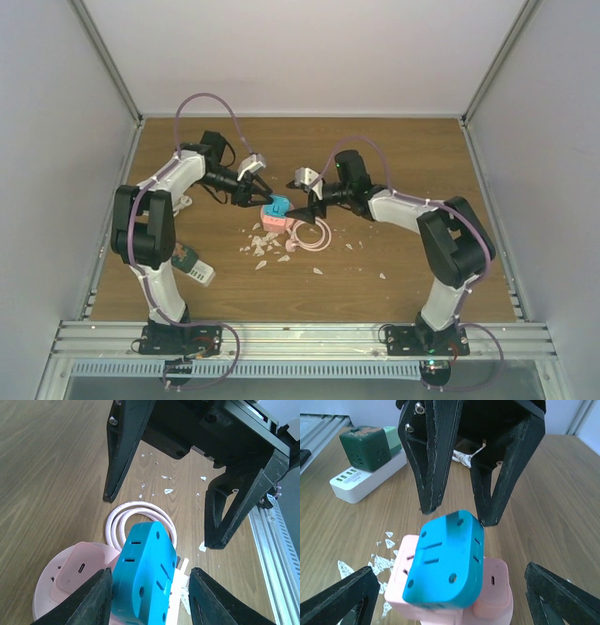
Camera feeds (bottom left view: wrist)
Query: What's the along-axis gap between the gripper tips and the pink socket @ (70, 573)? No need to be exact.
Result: About 4 centimeters.
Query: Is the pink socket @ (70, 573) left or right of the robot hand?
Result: I'm going with left.
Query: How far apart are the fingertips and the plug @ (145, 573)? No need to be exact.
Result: My estimate: 1 centimeter.
